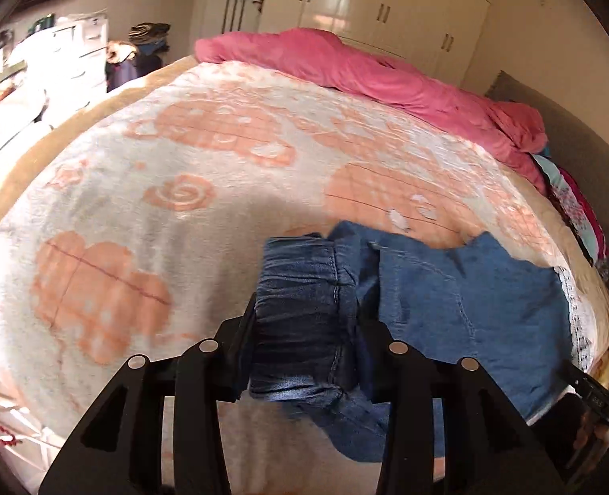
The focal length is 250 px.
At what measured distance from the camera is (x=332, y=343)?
104 millimetres

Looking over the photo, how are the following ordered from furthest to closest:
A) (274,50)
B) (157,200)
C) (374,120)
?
1. (274,50)
2. (374,120)
3. (157,200)

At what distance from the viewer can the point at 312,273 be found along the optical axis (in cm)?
12.4

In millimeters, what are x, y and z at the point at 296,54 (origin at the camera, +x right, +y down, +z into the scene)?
(-24, -585, 578)

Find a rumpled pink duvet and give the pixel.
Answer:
[342, 70]

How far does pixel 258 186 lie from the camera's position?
0.24 m

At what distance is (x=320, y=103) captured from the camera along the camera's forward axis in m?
0.48

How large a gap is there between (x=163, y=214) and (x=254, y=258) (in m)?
0.09

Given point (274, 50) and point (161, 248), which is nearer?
point (161, 248)

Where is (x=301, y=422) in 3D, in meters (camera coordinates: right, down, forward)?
(-0.001, 0.104, 0.119)

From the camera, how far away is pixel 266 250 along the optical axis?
5.20 inches

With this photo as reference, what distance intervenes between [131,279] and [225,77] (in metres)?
0.57

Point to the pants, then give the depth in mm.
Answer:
[462, 294], 183 mm

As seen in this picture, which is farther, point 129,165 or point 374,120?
point 374,120

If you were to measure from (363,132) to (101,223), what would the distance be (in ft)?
1.43

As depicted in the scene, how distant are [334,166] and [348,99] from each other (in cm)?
39.2

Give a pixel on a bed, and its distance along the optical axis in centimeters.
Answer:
(102,195), 18.4 centimeters

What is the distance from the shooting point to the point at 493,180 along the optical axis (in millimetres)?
483

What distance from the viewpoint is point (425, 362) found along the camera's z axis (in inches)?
2.60

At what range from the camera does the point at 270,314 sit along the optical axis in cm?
10.8
